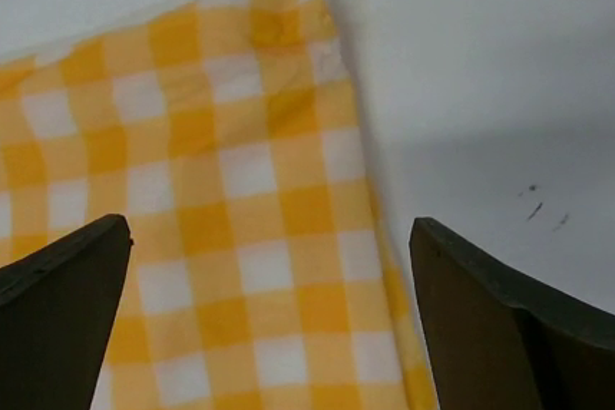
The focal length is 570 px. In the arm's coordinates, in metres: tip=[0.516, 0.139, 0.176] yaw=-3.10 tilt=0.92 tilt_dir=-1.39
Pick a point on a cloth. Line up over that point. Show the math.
Cloth: pixel (265, 377)
Where the gripper would land: (332, 205)
Gap right in the picture: about -0.037 m
Gap up in the picture: about -0.093 m
Picture right, in the arm's axes = (cos(yaw), sin(yaw)) = (cos(-3.10), sin(-3.10)) = (-0.999, -0.042)
Picture up, in the arm's axes = (-sin(yaw), cos(yaw)) = (0.042, -0.999)
Move = gap right * picture right + gap up * picture up = -0.037 * (-0.999, -0.042) + (-0.093) * (0.042, -0.999) = (0.033, 0.094) m
New position = tip + move = (0.516, 0.139) + (0.033, 0.094) = (0.549, 0.233) m
Distance to move = sqrt(0.033^2 + 0.094^2) = 0.100 m
Lined up to begin with (within 0.02 m)? 0.100 >= 0.02, so no
